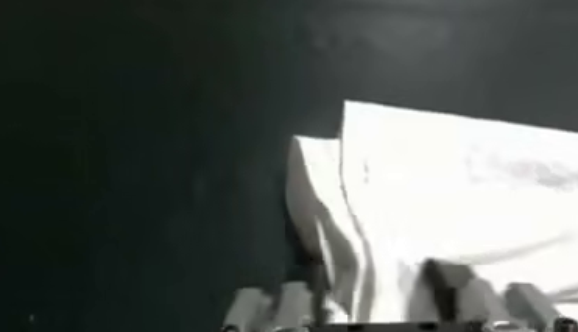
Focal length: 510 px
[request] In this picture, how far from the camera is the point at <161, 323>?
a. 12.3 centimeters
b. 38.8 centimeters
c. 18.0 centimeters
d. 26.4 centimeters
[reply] d
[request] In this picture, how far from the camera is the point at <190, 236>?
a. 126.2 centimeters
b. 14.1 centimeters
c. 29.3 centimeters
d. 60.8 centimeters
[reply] c
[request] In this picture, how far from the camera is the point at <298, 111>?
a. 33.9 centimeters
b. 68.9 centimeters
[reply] a
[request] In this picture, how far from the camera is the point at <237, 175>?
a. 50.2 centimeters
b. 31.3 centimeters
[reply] b
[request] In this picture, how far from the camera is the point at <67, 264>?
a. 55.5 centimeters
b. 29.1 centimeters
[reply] b
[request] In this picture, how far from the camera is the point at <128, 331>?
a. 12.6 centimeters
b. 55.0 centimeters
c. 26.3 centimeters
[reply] c
